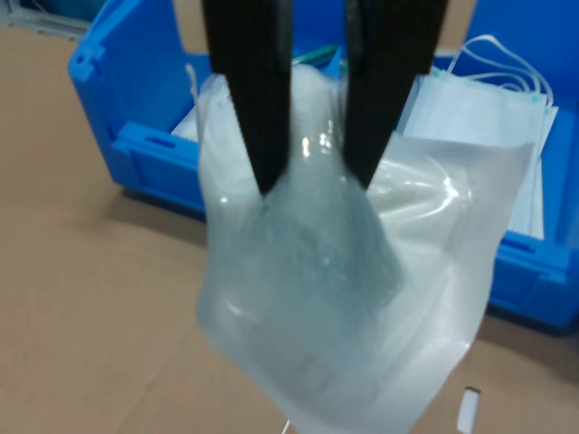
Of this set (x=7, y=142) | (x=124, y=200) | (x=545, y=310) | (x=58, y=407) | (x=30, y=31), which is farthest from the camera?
(x=30, y=31)

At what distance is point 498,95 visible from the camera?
1.441 feet

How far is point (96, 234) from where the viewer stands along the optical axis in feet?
1.219

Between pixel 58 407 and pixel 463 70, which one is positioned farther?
pixel 463 70

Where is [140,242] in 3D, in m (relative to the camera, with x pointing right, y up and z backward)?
(-0.099, -0.018, -0.368)

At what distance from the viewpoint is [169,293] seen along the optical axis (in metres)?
0.338

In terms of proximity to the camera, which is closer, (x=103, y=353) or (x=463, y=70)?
(x=103, y=353)

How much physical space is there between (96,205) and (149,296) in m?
0.094

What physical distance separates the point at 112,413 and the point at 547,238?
0.925ft

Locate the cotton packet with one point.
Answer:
[345, 306]

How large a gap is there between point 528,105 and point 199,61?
0.255m

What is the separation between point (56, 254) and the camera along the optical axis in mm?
357

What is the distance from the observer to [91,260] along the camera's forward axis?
0.355 metres

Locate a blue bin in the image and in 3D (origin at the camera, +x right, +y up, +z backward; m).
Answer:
(136, 146), at (-0.097, 0.043, -0.349)

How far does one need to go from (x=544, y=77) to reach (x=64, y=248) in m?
0.378

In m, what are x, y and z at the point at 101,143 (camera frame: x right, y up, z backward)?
(-0.120, 0.046, -0.354)

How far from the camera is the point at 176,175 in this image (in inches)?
13.87

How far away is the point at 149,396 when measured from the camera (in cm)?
28.9

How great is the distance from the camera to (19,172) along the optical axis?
0.414 metres
